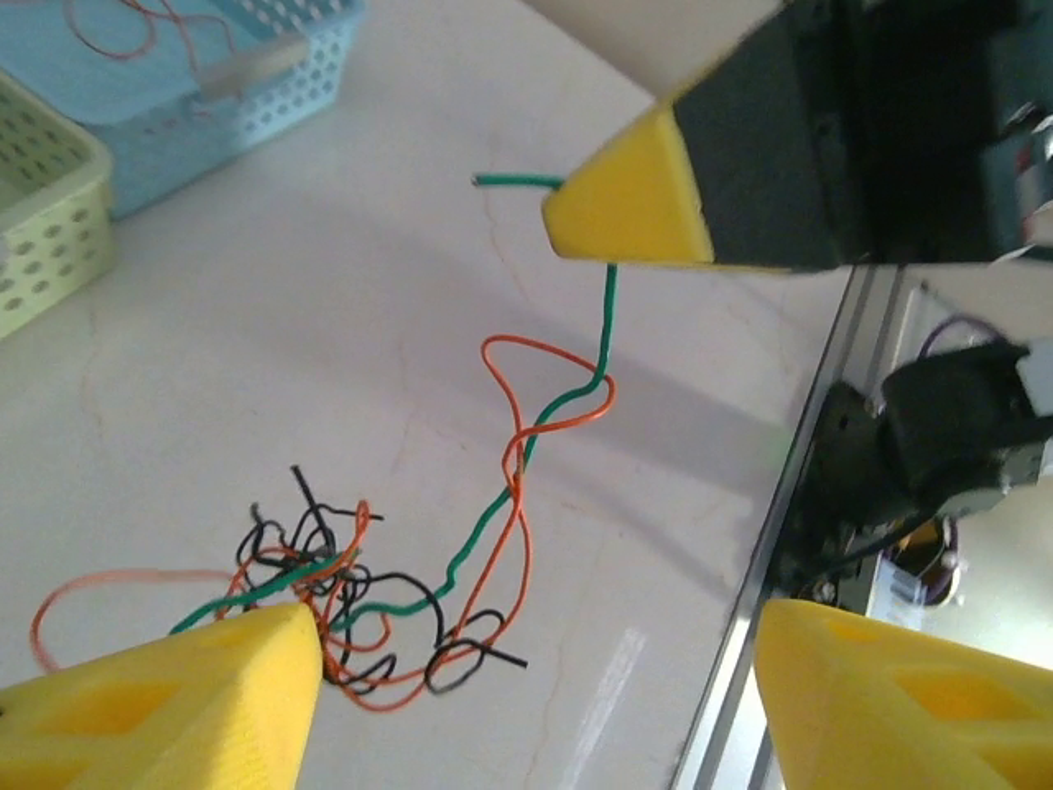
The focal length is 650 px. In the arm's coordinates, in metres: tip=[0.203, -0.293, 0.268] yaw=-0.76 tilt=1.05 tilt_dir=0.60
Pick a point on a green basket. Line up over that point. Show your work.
Green basket: pixel (56, 234)
Spot straight below the gripper: (347, 748)
Offset right in the image ~ -0.172 m
Offset up in the image ~ 0.206 m
Image right, in the arm's axes = (cos(yaw), sin(yaw)) = (cos(-0.76), sin(-0.76)) = (0.725, -0.689)
Image up, in the arm's axes = (-sin(yaw), cos(yaw)) = (0.689, 0.725)
Move = offset right * image right + offset up * image up = -0.172 * (0.725, -0.689) + 0.206 * (0.689, 0.725) = (0.017, 0.268) m
New position = tip + move = (0.203, -0.293) + (0.017, 0.268) = (0.220, -0.025) m
Distance to move = sqrt(0.017**2 + 0.268**2) = 0.269 m
Lined up to begin with (within 0.02 m)? 0.269 >= 0.02, so no
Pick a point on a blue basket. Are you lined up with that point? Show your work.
Blue basket: pixel (170, 119)
Spot straight below the gripper: (347, 748)
Offset right in the image ~ -0.143 m
Offset up in the image ~ 0.287 m
Image right, in the arm's axes = (cos(yaw), sin(yaw)) = (cos(-0.76), sin(-0.76)) = (0.725, -0.689)
Image up, in the arm's axes = (-sin(yaw), cos(yaw)) = (0.689, 0.725)
Move = offset right * image right + offset up * image up = -0.143 * (0.725, -0.689) + 0.287 * (0.689, 0.725) = (0.094, 0.307) m
New position = tip + move = (0.203, -0.293) + (0.094, 0.307) = (0.297, 0.014) m
Distance to move = sqrt(0.094**2 + 0.307**2) = 0.321 m
Lined up (within 0.02 m)? 0.321 >= 0.02, so no
